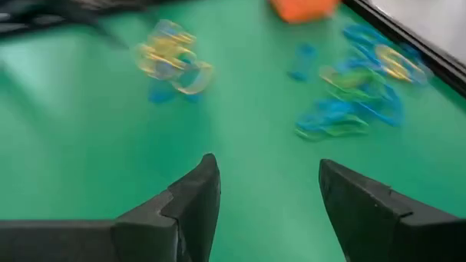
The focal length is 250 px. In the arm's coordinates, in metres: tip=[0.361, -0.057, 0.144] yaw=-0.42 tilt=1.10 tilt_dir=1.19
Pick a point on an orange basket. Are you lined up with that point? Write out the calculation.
Orange basket: at (302, 1)
Where the gripper would land if lowered vertically: (273, 257)
Offset right in the picture ≈ 0.072 m
Offset up in the picture ≈ 0.376 m
Picture right, in the arm's axes = (cos(yaw), sin(yaw)) = (cos(-0.42), sin(-0.42)) = (0.913, -0.408)
Picture up, in the arm's axes = (-sin(yaw), cos(yaw)) = (0.408, 0.913)
Move = offset right * picture right + offset up * picture up = 0.072 * (0.913, -0.408) + 0.376 * (0.408, 0.913) = (0.219, 0.314) m
Target = tip + move = (0.361, -0.057) + (0.219, 0.314) = (0.580, 0.257) m
Length of the move = sqrt(0.219^2 + 0.314^2) = 0.383 m
Lined up (within 0.02 m)? 0.383 >= 0.02, so no
